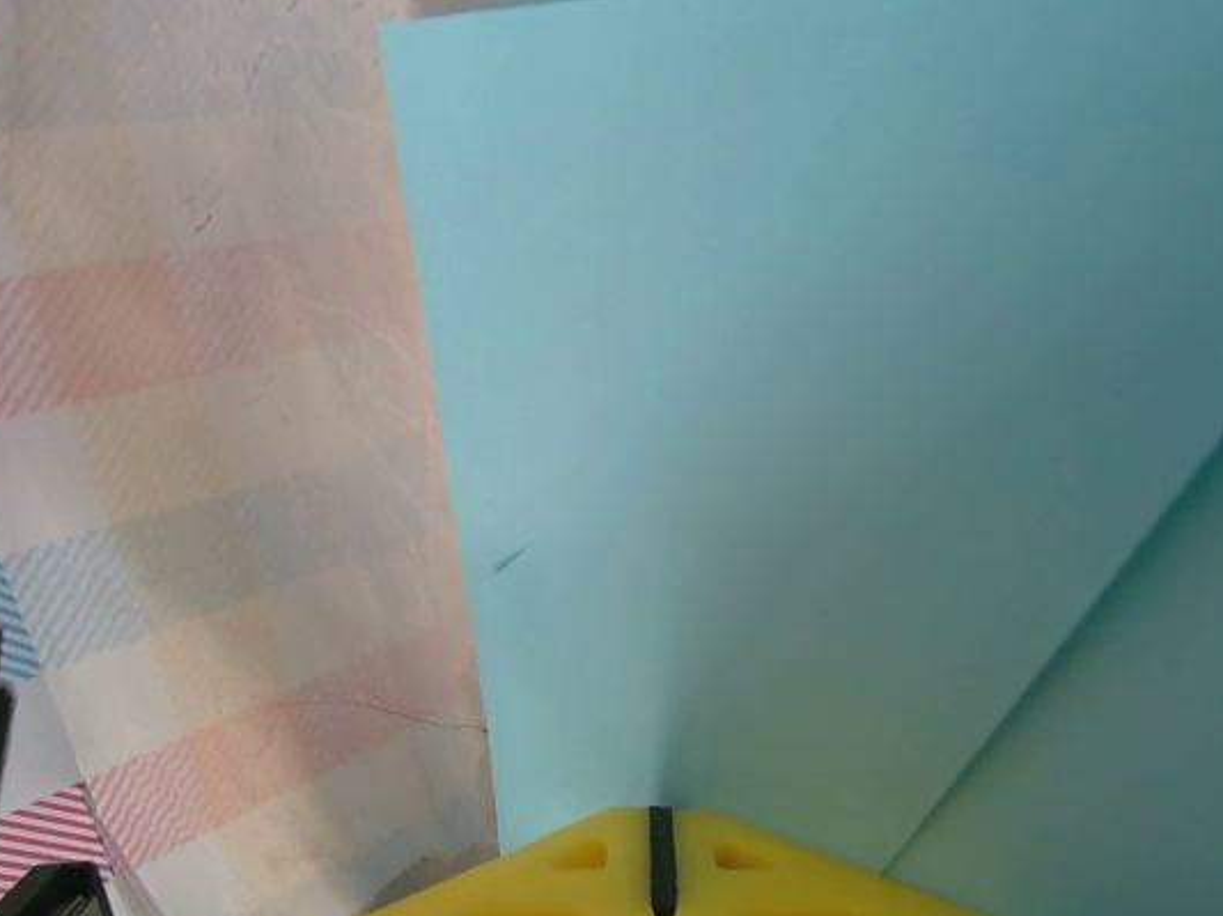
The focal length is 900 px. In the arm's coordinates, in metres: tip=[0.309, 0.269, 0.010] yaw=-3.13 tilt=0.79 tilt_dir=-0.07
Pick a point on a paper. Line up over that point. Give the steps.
Paper: at (854, 288)
Where the gripper would land: (678, 847)
Gap right in the picture: about 0.019 m
Gap up in the picture: about 0.059 m
Picture right, in the arm's axes = (cos(yaw), sin(yaw)) = (cos(-3.13), sin(-3.13)) = (-1.000, -0.012)
Picture up, in the arm's axes = (-sin(yaw), cos(yaw)) = (0.012, -1.000)
Move = gap right * picture right + gap up * picture up = 0.019 * (-1.000, -0.012) + 0.059 * (0.012, -1.000) = (-0.018, -0.059) m
New position = tip + move = (0.309, 0.269) + (-0.018, -0.059) = (0.291, 0.210) m
Distance to move = sqrt((-0.018)^2 + (-0.059)^2) = 0.062 m
Lined up before the move (within 0.02 m)? 0.062 >= 0.02, so no
